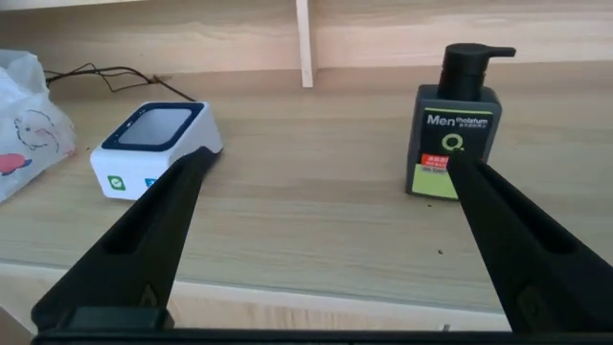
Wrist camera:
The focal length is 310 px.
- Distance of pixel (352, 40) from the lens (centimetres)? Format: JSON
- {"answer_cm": 58.9}
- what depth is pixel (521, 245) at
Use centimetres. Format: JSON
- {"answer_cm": 7.9}
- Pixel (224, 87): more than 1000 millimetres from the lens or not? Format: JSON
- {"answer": false}
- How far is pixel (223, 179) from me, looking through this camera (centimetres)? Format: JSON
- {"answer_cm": 36.1}
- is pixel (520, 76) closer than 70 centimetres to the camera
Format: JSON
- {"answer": true}
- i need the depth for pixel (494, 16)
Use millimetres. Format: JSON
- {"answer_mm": 530}
